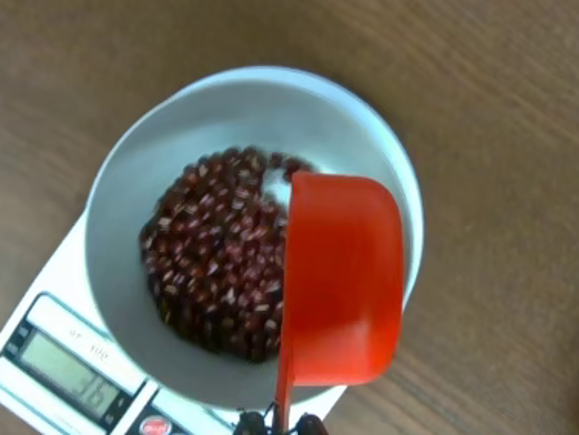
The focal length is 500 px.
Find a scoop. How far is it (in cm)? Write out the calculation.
Position in the image: (343, 274)
Edges: (285, 301), (401, 309)
Size in pixels = √((401 − 285)² + (309 − 301)²) = 116 px
Actual size ≈ 2.4 cm
Distance = focal length × actual size / size in pixels = 500 × 2.4 / 116 = 10.3 cm
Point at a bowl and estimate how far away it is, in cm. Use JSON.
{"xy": [271, 108], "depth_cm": 19.7}
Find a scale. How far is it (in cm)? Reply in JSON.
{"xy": [142, 434], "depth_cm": 24.5}
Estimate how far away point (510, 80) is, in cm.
26.8
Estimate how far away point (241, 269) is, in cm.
21.5
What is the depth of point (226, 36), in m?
0.266
